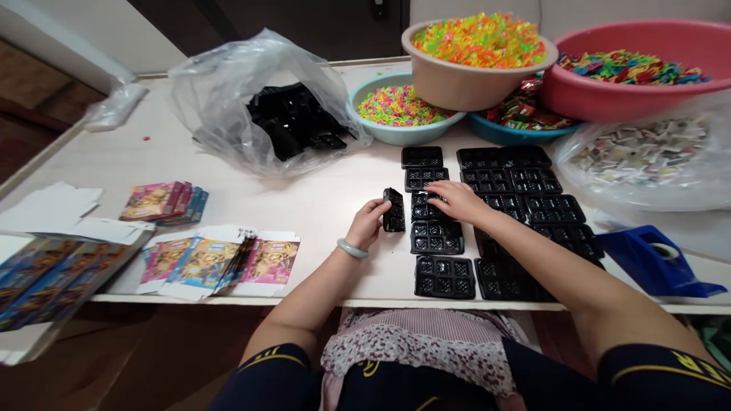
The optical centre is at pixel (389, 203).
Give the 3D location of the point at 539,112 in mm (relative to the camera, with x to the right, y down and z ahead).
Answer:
(391, -315, 475)

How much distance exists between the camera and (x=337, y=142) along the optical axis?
1.717ft

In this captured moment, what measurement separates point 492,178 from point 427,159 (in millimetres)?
186

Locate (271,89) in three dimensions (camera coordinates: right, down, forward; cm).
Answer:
(-30.5, -38.9, 46.7)

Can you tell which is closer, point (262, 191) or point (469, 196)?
point (469, 196)

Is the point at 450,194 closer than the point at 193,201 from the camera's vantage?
Yes

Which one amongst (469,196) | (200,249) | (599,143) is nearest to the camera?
(469,196)

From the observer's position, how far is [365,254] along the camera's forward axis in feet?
1.066

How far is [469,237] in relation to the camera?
1.354 feet

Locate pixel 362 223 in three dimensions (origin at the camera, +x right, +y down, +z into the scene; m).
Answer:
(-0.049, 0.046, 0.322)

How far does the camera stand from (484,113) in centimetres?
47.5

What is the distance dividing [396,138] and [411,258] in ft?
1.368

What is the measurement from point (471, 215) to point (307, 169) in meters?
0.464

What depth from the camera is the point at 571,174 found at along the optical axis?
1.414ft

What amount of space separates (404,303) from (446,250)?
16.1 centimetres

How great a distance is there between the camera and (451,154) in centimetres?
53.8

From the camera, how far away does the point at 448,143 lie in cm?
56.0

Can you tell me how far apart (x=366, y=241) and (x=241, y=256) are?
1.036 feet

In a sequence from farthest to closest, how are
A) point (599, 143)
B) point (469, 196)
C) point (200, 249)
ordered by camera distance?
point (599, 143), point (200, 249), point (469, 196)

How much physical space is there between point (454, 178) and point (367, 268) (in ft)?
1.207

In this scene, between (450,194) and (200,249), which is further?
(200,249)

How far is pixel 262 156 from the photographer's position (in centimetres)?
45.7

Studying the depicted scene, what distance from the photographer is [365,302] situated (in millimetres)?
354
